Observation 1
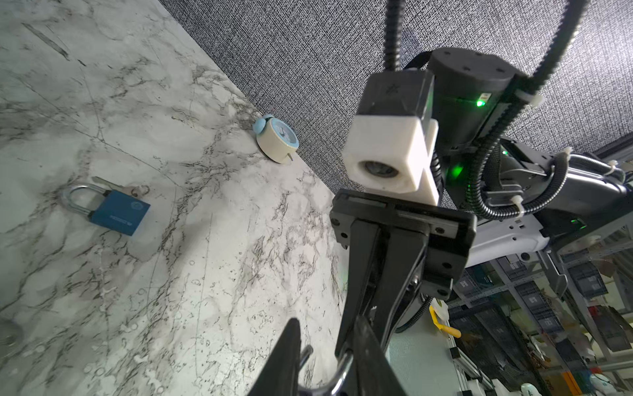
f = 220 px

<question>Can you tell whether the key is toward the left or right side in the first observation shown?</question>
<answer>Left.</answer>
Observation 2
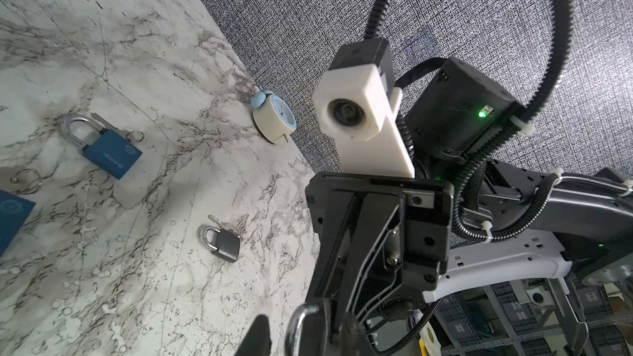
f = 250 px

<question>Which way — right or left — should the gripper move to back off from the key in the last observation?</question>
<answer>Right.</answer>
